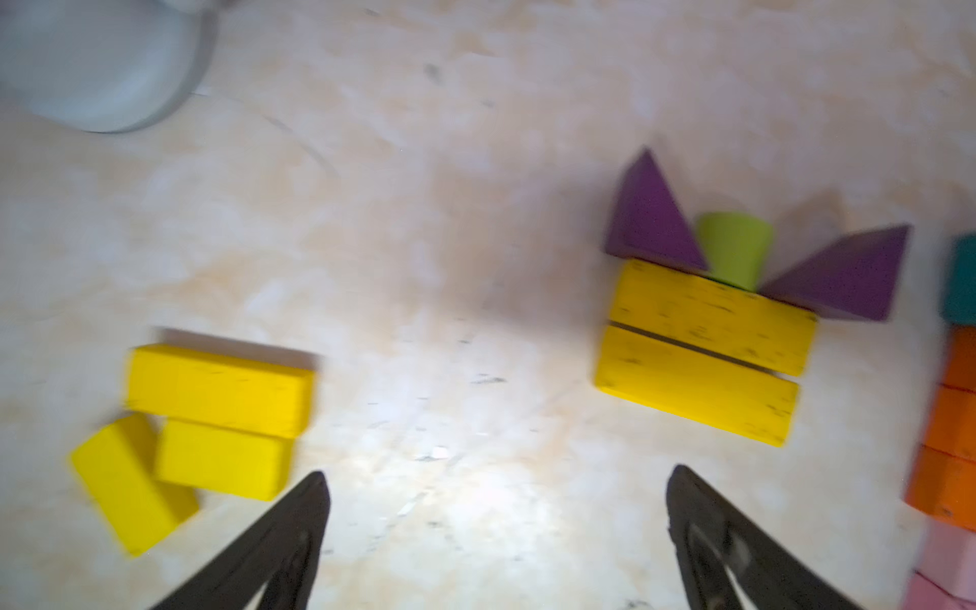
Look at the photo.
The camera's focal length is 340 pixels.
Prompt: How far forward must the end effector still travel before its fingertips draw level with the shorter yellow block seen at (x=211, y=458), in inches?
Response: 2.2 inches

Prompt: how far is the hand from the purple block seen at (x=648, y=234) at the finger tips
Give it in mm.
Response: 120 millimeters

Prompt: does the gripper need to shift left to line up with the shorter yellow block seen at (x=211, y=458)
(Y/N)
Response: Y

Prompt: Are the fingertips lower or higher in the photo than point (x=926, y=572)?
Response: higher

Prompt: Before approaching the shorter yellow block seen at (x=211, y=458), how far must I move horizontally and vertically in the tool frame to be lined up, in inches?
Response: 5.5 inches left, 2.1 inches down

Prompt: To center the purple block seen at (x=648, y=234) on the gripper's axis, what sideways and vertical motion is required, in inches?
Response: 2.8 inches right, 1.8 inches up

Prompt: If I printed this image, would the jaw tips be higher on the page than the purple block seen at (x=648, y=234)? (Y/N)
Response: N

